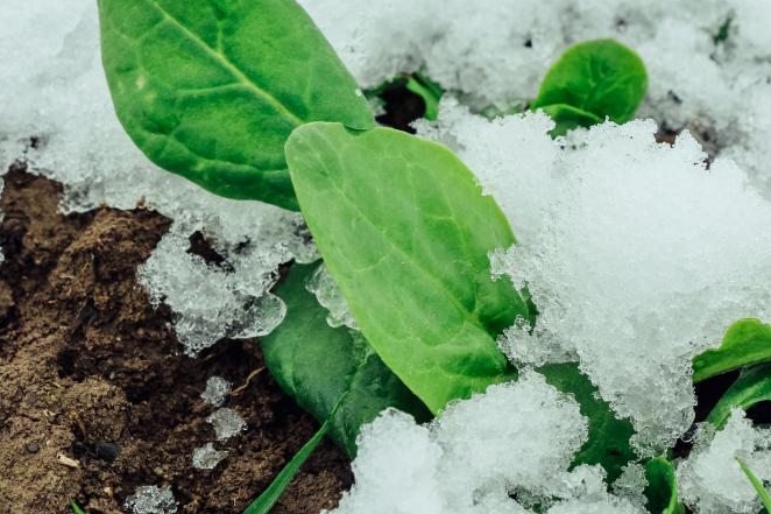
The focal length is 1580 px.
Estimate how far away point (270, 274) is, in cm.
29.9
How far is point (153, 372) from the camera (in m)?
0.290
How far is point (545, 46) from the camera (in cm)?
33.4
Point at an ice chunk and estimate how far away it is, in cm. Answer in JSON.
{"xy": [220, 284], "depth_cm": 29.6}
